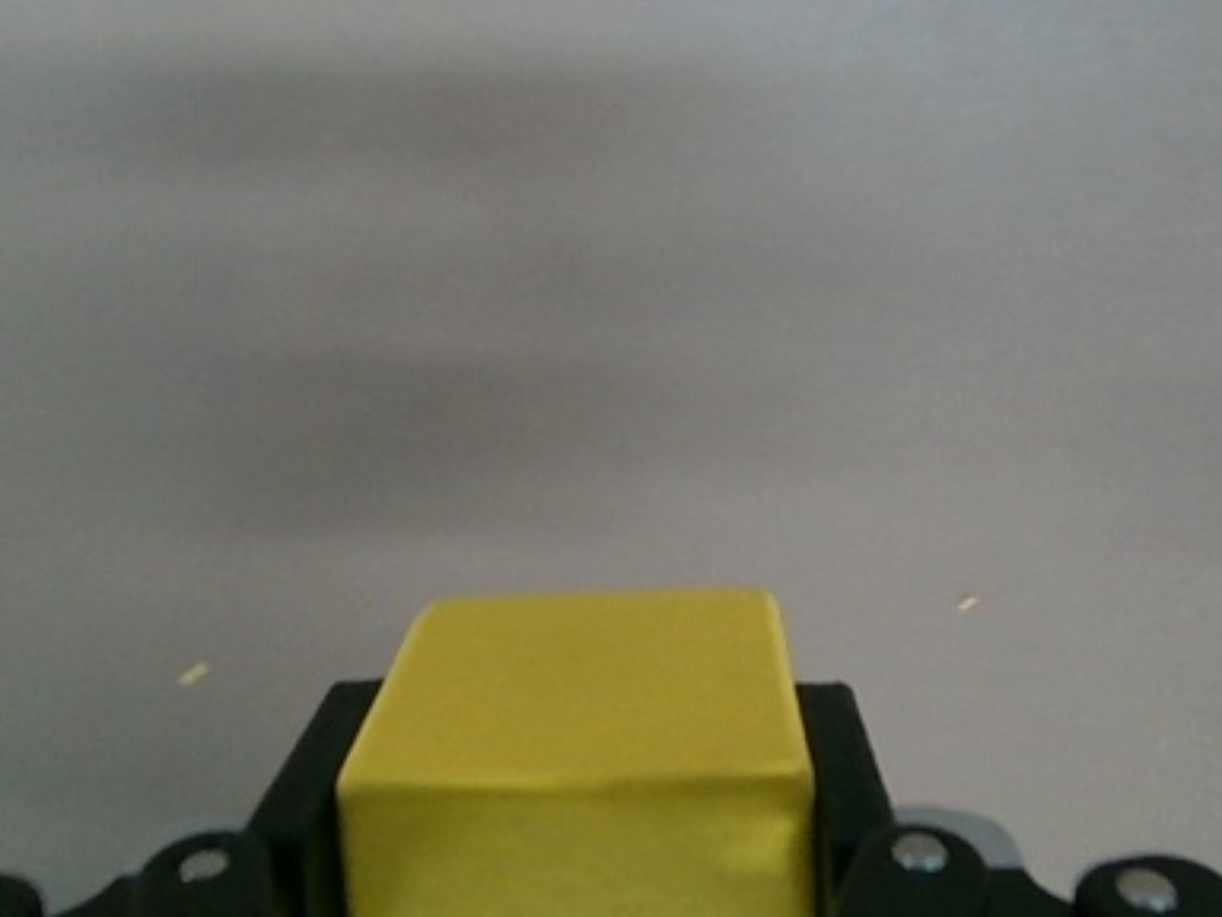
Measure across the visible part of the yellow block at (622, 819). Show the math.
Actual size ~ 4.8 cm
Endpoints: (342, 819), (809, 819)
Size in the image = 809 - 342 = 467 px
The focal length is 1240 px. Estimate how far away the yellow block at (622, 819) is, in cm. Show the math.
Depth = focal length * actual size / size in the image = 1240 * 4.8 / 467 = 12.7 cm
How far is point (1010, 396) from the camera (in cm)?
36.4
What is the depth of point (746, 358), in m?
0.363
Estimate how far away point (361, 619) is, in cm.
38.1
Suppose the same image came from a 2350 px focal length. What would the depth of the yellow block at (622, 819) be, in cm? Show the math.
Depth = focal length * actual size / size in the image = 2350 * 4.8 / 467 = 24.2 cm
